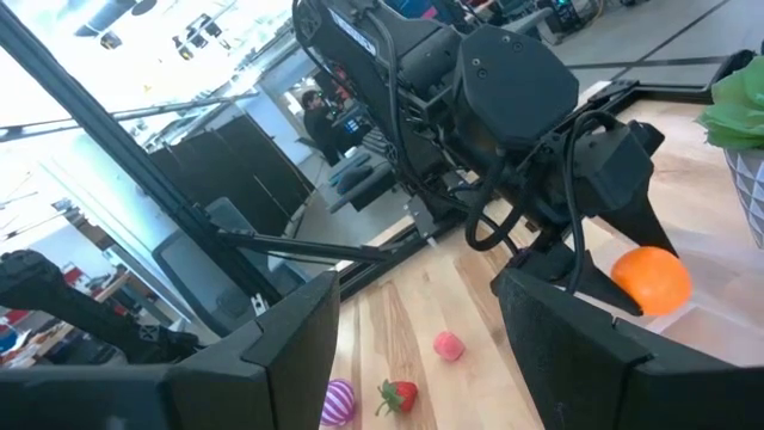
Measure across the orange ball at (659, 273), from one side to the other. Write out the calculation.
Physical span ~ 4.4 cm
Opposite edges: (634, 298), (676, 258)
Apparent span = sqrt((676 - 634)**2 + (298 - 258)**2) = 58 px
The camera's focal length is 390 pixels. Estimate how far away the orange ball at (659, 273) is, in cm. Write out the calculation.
Depth = focal length * physical span / apparent span = 390 * 4.4 / 58 = 29.6 cm
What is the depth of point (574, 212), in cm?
27.4
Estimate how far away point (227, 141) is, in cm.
440.9
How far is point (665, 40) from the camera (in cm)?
294.7
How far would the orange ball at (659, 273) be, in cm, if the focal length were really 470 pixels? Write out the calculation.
Depth = focal length * physical span / apparent span = 470 * 4.4 / 58 = 35.7 cm
